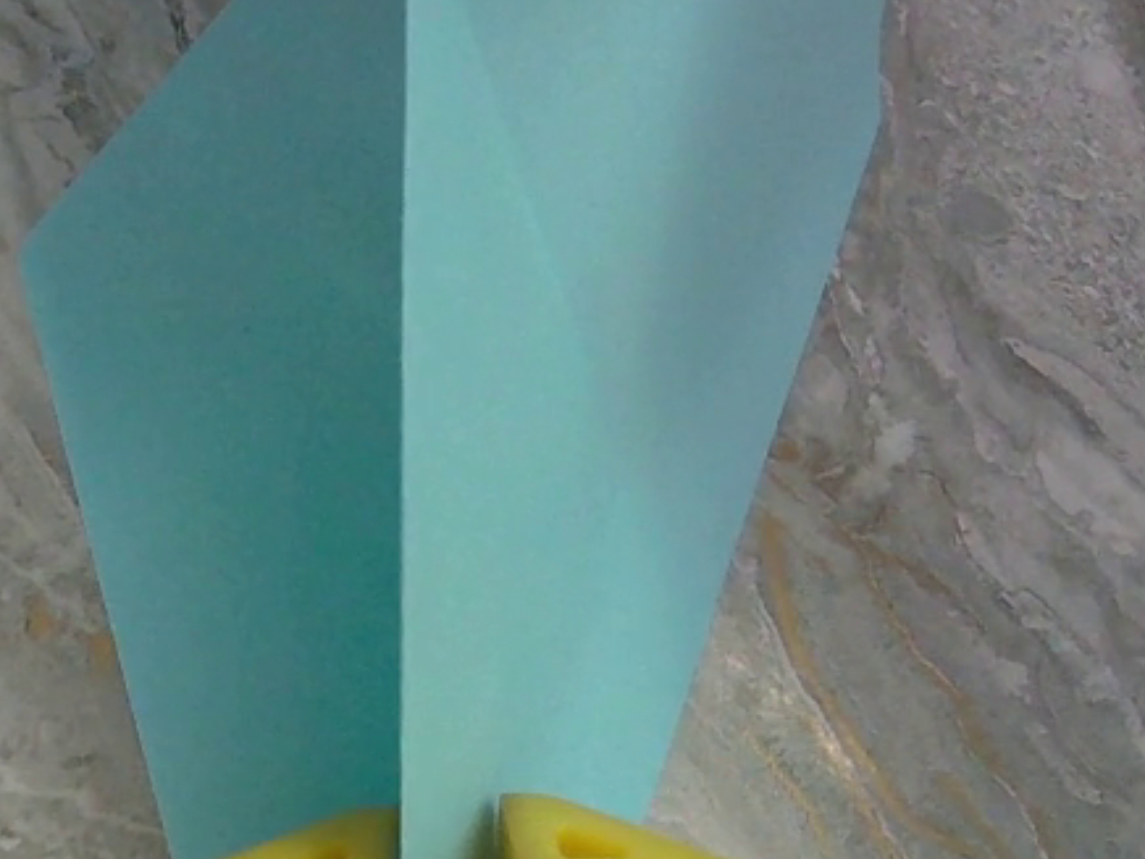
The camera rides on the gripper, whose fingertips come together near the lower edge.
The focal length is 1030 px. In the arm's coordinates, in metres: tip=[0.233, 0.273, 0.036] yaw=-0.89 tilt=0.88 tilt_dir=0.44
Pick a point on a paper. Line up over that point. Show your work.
Paper: pixel (600, 227)
Spot straight below the gripper: (456, 851)
Offset right in the image ≈ 0.020 m
Offset up in the image ≈ 0.073 m
Image right, in the arm's axes = (cos(yaw), sin(yaw)) = (cos(-0.89), sin(-0.89)) = (0.629, -0.777)
Image up, in the arm's axes = (-sin(yaw), cos(yaw)) = (0.777, 0.629)
Move = offset right × image right + offset up × image up = 0.020 × (0.629, -0.777) + 0.073 × (0.777, 0.629) = (0.069, 0.030) m
Goal = tip + move = (0.233, 0.273) + (0.069, 0.030) = (0.302, 0.303) m
Distance to move = √(0.069² + 0.030²) = 0.075 m
Lined up already (within 0.02 m)? 0.075 ≥ 0.02, so no
